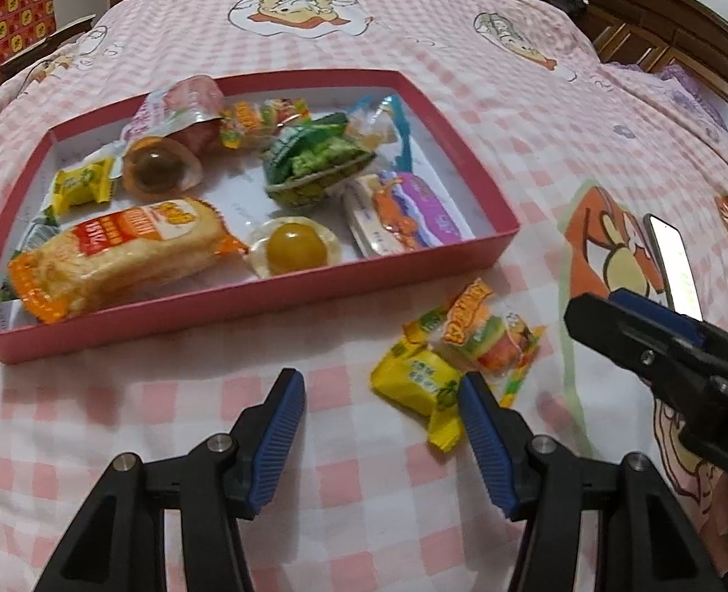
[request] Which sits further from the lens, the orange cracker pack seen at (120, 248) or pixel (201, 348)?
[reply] pixel (201, 348)
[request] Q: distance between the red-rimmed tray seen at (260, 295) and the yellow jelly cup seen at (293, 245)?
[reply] about 0.030m
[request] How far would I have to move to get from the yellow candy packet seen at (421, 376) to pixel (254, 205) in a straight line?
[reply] about 0.120m
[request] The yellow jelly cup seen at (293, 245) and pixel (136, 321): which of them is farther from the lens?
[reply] the yellow jelly cup seen at (293, 245)
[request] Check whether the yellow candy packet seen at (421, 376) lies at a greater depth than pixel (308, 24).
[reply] no
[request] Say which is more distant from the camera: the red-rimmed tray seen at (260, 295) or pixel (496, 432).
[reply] the red-rimmed tray seen at (260, 295)
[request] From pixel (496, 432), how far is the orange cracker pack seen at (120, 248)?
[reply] about 0.139m
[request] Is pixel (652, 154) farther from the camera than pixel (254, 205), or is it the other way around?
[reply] pixel (652, 154)
